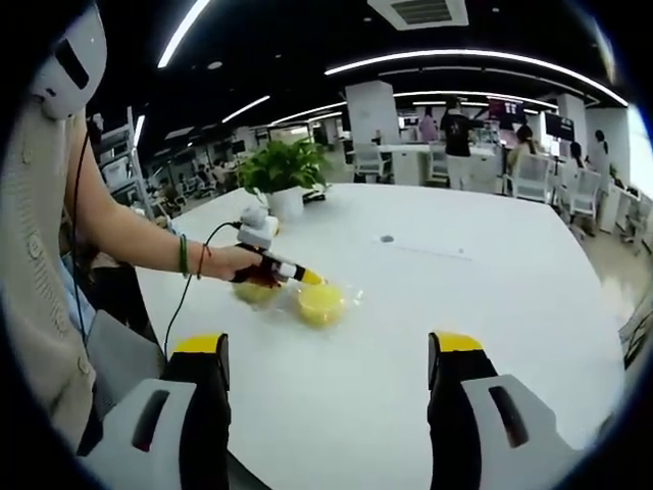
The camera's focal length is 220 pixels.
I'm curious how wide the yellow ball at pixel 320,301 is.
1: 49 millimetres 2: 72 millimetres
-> 2: 72 millimetres
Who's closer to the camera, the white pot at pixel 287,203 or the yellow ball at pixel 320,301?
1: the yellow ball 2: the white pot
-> 1: the yellow ball
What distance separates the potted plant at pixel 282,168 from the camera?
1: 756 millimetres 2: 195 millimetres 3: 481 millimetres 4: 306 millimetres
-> 1: 756 millimetres
